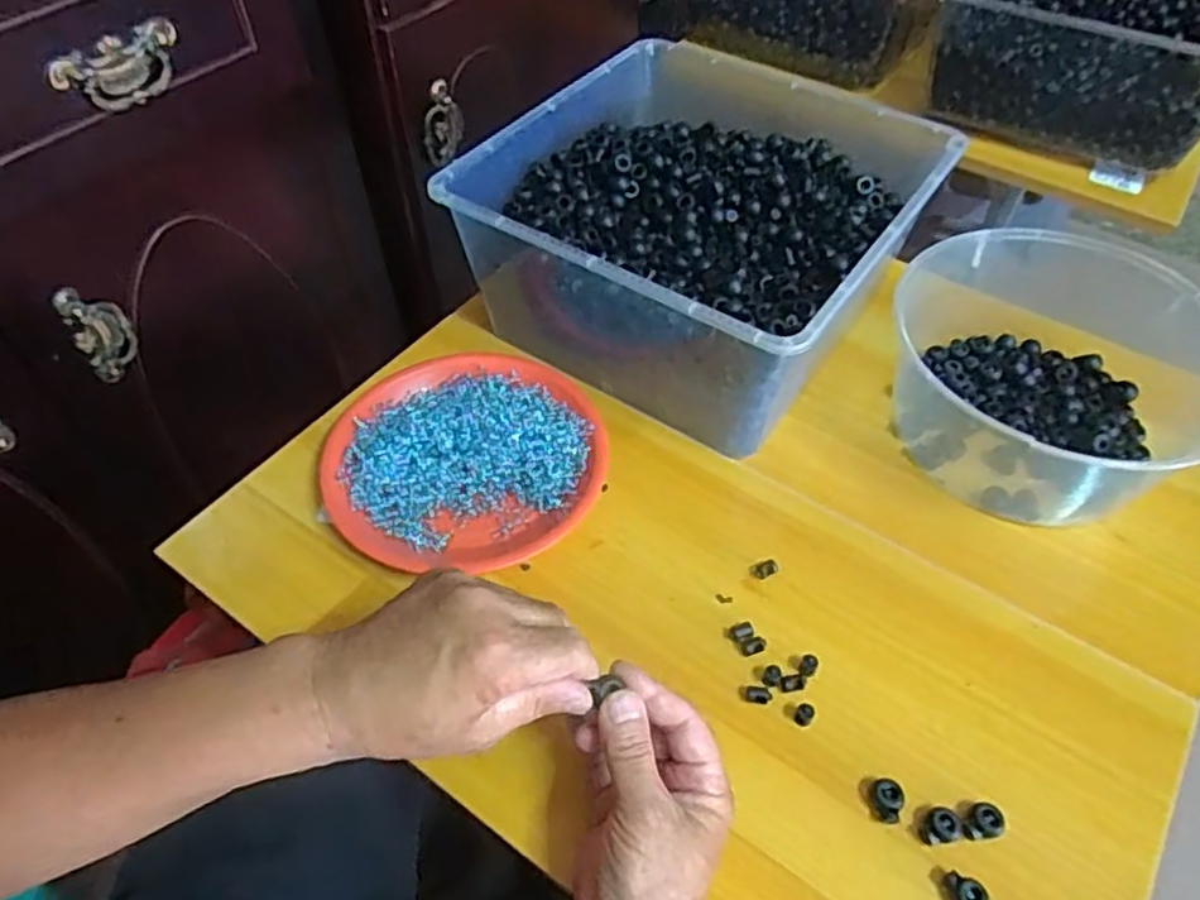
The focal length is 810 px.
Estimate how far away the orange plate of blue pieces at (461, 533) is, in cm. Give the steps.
Endpoints: (317, 462), (609, 462)
Physical span ≈ 21.0 cm
Apparent span = 609 − 317 = 292 px
Depth = focal length × physical span ÷ apparent span = 810 × 21.0 ÷ 292 = 58.3 cm
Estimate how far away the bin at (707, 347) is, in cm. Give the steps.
Endpoints: (447, 165), (823, 358)
Physical span ≈ 34.1 cm
Apparent span = √((823 − 447)² + (358 − 165)²) = 423 px
Depth = focal length × physical span ÷ apparent span = 810 × 34.1 ÷ 423 = 65.3 cm
